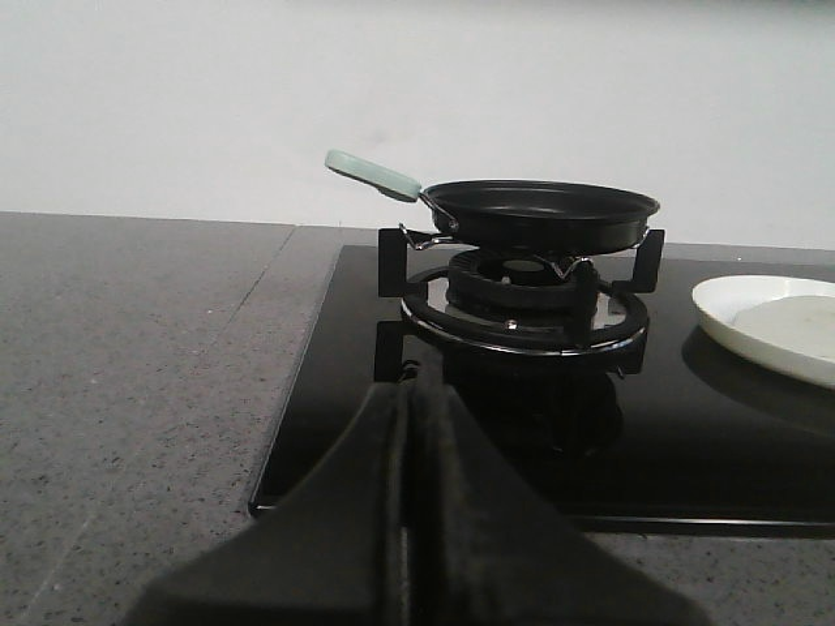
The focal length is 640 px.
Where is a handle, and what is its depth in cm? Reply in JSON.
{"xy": [393, 183], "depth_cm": 37.2}
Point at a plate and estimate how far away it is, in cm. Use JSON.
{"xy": [787, 355], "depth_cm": 37.7}
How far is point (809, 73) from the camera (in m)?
0.690
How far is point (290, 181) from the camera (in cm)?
70.9
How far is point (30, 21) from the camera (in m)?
0.646
